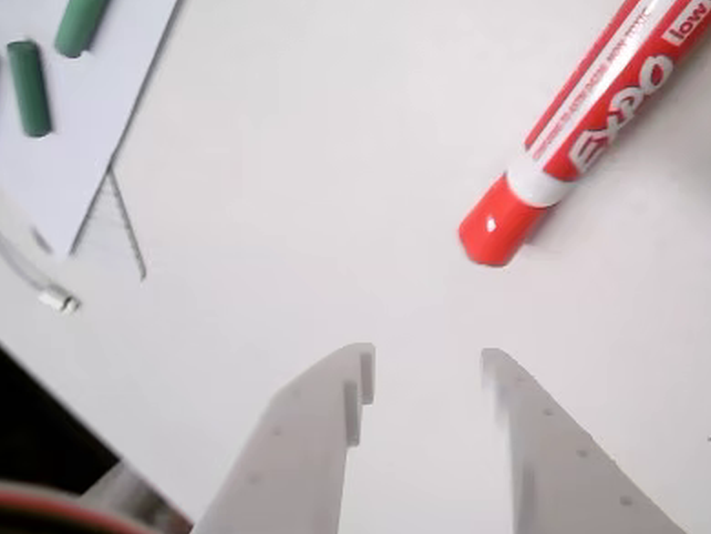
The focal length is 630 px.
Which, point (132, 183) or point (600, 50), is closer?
point (600, 50)

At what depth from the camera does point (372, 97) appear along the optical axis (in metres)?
0.194

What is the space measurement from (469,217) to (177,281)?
170 mm

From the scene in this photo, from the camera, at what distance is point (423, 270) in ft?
0.705

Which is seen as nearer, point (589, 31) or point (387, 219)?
point (589, 31)

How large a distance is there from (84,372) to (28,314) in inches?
1.94

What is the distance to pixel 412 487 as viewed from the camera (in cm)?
28.1

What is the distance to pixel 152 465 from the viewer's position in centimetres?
43.4

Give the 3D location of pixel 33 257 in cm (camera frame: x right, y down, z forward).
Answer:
(-17.3, -0.5, 37.3)

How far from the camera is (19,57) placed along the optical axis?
27.2 cm

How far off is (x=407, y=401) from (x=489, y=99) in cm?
13.1

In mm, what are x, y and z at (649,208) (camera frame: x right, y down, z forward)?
(77, -16, 159)

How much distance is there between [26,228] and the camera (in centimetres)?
36.2

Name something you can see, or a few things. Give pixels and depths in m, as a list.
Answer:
- paper (144, 35): 0.238 m
- red marker (664, 30): 0.126 m

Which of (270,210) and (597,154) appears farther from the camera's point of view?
(270,210)

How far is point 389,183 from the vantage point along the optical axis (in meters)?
0.205

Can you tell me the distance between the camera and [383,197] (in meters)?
0.210

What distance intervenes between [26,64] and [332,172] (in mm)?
142
